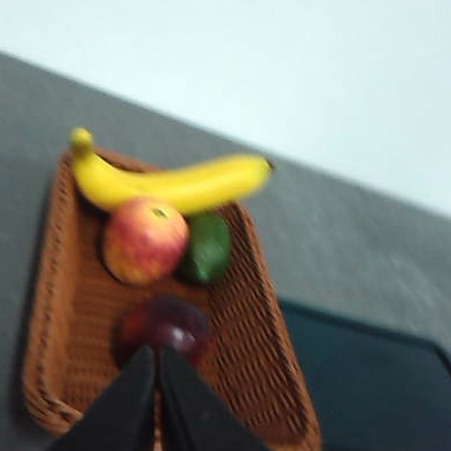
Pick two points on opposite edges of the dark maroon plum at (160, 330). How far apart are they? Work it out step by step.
Real size ≈ 6.6 cm
Endpoints: (117, 330), (209, 330)
Size in pixels = 209 - 117 = 92 px
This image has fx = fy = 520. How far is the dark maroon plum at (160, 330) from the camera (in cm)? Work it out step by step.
Depth = focal length * real size / size in pixels = 520 * 6.6 / 92 = 37.3 cm
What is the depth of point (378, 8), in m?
0.704
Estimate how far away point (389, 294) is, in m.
0.648
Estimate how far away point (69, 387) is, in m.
0.350
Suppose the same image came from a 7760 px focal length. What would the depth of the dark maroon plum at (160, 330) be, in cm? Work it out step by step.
Depth = focal length * real size / size in pixels = 7760 * 6.6 / 92 = 556.7 cm
